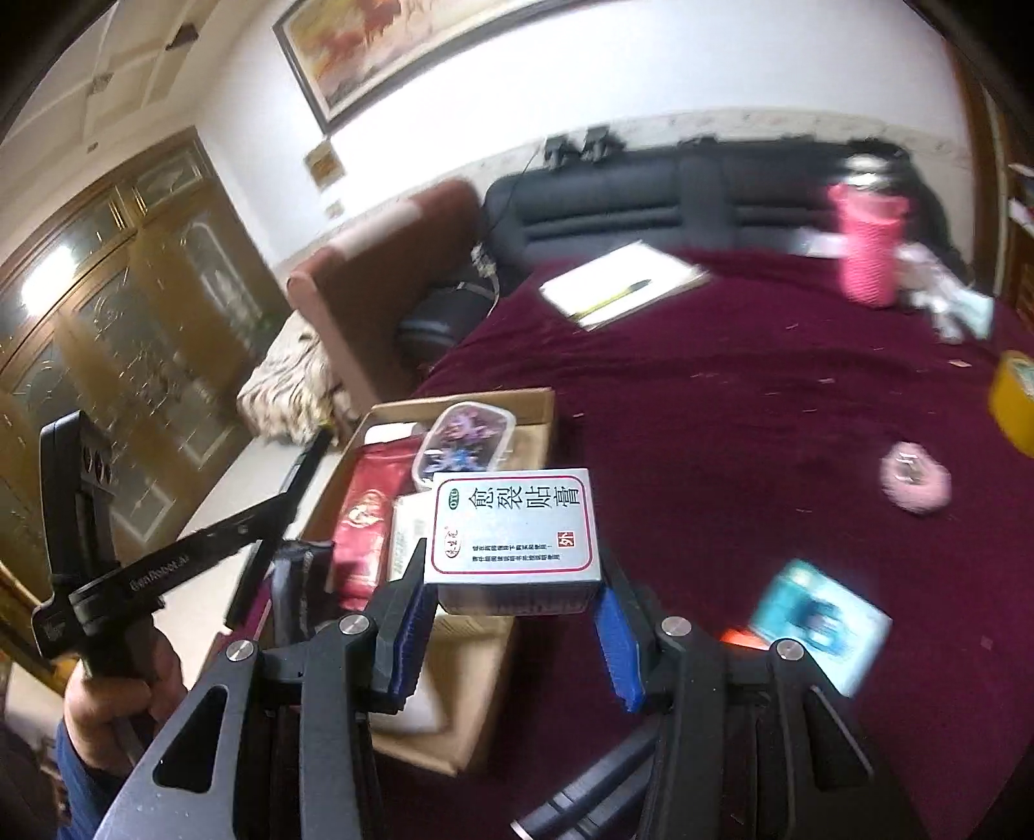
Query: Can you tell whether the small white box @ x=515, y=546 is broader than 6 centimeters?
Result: nope
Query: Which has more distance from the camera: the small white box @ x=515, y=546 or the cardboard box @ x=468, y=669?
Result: The cardboard box is deeper.
